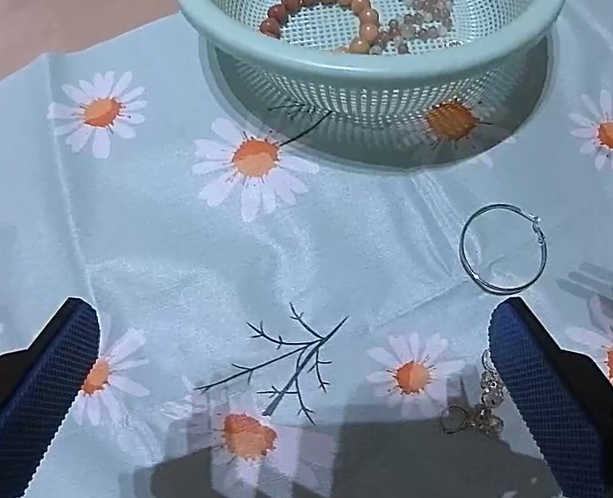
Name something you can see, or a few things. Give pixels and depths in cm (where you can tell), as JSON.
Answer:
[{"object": "pale bead bracelet", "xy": [424, 0]}, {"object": "cloth", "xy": [167, 221], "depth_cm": 23.1}, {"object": "orange bead bracelet", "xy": [325, 0]}, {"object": "small silver trinket", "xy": [483, 403], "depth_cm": 19.4}, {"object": "thin silver hoop", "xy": [469, 245]}]

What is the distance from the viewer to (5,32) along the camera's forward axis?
0.294 metres

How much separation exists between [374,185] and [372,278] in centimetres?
4.7

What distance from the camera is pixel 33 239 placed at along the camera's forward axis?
0.231m

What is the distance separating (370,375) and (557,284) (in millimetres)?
97

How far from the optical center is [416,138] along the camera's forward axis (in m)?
0.240

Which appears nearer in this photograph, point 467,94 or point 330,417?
point 330,417

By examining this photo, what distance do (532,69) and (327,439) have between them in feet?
0.745

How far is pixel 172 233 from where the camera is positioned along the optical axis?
0.229 meters

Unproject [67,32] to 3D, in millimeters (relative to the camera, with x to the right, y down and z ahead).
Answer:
(-166, -144, 284)

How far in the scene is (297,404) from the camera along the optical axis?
199 mm

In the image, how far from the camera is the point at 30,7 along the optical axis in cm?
30.2

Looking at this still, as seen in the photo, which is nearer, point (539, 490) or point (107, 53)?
point (539, 490)

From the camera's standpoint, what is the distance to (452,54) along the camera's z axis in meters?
0.169

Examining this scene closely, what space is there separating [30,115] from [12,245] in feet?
0.264

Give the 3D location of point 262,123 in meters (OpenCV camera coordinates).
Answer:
(-0.023, -0.065, 0.248)

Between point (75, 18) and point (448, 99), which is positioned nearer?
point (448, 99)

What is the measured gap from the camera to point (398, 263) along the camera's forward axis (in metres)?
0.221
